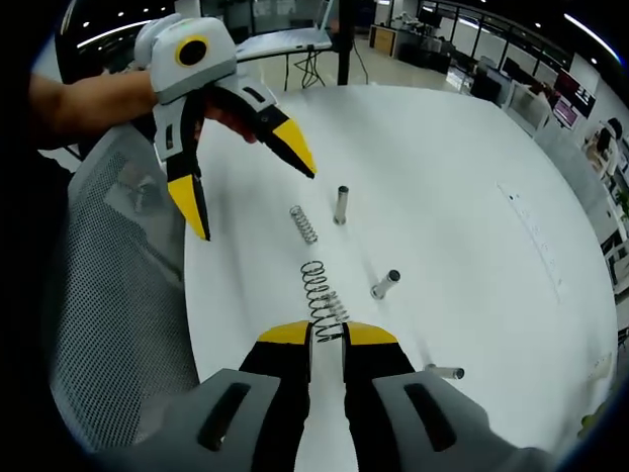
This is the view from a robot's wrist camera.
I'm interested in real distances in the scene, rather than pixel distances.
From the spot at pixel x=348, y=132 to the spot at pixel x=186, y=68 it is 32.4cm.
Between the spot at pixel x=423, y=77 and the spot at pixel x=387, y=177, the more distant from the lens is the spot at pixel x=423, y=77.
The real-world distance between the spot at pixel x=434, y=312 and the spot at pixel x=262, y=182 is approximately 29.1cm.
